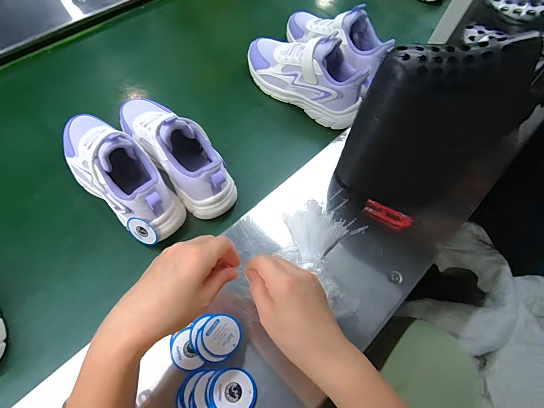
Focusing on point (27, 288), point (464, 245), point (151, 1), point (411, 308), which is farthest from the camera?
point (464, 245)

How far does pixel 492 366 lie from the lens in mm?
883

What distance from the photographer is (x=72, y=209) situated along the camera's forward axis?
47.1 centimetres

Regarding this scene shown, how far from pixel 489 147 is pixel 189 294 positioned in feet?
1.532

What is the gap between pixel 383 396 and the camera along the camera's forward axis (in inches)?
10.36

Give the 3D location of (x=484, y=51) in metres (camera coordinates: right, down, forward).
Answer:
(0.228, -0.165, 0.352)

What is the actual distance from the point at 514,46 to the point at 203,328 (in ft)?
1.532

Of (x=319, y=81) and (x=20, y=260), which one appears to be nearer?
(x=20, y=260)

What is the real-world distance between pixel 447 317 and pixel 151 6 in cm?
111.0

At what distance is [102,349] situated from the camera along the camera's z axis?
236 millimetres

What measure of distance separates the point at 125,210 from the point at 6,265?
0.195m

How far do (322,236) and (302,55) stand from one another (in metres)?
0.323

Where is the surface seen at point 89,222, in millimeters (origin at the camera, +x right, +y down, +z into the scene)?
(-281, 28, 465)

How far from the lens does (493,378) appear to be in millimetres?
875

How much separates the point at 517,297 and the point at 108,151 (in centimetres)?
108.2

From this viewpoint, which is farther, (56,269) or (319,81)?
(319,81)

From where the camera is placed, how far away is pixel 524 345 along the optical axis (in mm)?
881

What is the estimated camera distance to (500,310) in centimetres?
89.1

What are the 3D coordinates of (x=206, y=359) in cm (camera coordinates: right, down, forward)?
(-7.9, 18.5, 36.8)

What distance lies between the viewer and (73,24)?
0.632m

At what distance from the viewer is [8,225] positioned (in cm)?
44.1

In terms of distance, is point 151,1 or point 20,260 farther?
point 151,1

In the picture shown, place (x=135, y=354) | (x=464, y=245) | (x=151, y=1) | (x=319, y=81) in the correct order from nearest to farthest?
1. (x=135, y=354)
2. (x=319, y=81)
3. (x=151, y=1)
4. (x=464, y=245)
